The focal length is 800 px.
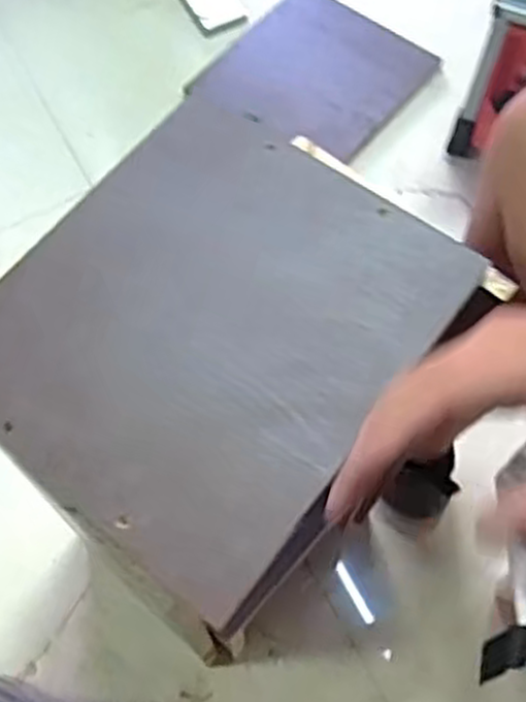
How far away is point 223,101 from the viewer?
121.9cm

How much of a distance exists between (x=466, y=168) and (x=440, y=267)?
70.7cm

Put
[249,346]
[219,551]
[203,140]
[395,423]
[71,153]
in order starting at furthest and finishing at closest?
1. [71,153]
2. [203,140]
3. [249,346]
4. [219,551]
5. [395,423]

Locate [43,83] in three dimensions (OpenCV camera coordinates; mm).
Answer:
(-351, -427, 1242)

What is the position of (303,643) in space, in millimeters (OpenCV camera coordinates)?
(44, 328, 918)

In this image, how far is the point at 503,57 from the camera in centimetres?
101.4

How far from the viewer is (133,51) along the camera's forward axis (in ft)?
4.220

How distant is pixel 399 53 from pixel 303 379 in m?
0.919

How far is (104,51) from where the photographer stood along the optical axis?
4.194 feet

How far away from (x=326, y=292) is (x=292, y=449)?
0.113 metres

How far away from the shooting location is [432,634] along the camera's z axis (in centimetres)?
91.5

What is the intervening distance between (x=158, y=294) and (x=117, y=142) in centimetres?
75.7

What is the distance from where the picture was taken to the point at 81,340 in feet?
1.708

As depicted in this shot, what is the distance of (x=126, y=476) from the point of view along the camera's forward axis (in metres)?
0.490

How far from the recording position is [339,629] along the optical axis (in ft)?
3.023

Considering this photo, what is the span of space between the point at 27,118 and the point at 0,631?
75.7 centimetres

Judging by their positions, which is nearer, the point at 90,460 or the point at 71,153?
the point at 90,460

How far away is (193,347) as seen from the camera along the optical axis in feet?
1.732

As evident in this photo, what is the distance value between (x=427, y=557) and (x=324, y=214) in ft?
1.712

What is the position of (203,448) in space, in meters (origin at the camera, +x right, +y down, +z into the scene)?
(-0.038, 0.059, 0.494)

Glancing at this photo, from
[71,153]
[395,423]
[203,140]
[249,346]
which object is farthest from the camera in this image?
[71,153]

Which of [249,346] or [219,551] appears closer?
[219,551]

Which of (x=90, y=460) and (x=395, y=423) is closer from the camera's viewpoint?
(x=395, y=423)
